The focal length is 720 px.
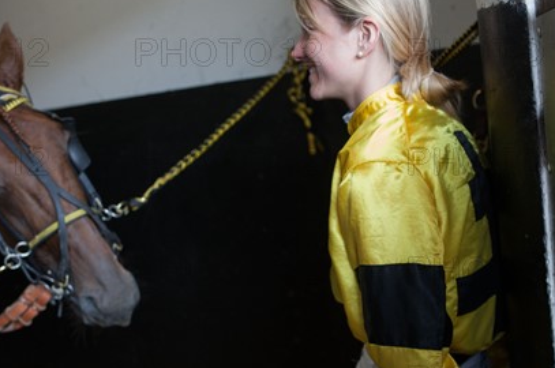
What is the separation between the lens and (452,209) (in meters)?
1.31

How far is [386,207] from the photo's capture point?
1215mm

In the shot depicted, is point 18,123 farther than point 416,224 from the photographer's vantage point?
Yes

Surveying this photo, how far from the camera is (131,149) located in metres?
2.95

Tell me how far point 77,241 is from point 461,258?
1.21 metres

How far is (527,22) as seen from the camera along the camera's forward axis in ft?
4.33

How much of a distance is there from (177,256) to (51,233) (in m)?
0.90

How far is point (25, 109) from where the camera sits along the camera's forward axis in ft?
7.19

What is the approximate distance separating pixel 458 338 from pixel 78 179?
1303 millimetres

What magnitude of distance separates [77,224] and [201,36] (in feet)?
3.18

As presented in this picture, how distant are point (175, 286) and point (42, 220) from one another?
96 centimetres

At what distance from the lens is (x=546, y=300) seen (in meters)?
1.34

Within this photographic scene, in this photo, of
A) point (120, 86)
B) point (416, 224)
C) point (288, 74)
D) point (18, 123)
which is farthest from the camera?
point (120, 86)

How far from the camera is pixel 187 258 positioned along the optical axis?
9.57 ft

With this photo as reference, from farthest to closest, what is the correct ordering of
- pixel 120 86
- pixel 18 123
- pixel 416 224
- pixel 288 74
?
pixel 120 86
pixel 288 74
pixel 18 123
pixel 416 224

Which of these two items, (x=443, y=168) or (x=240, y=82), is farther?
(x=240, y=82)

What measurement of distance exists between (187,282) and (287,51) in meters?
1.04

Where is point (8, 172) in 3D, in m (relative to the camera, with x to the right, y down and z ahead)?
(-0.78, -0.03, 2.08)

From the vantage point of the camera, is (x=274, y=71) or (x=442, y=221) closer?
(x=442, y=221)

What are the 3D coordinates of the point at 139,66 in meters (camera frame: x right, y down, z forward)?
(-0.55, -0.47, 2.91)

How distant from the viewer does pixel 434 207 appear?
1.27 metres

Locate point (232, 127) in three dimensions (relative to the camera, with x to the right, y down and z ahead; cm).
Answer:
(-17, -21, 269)

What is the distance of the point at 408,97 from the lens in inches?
54.1
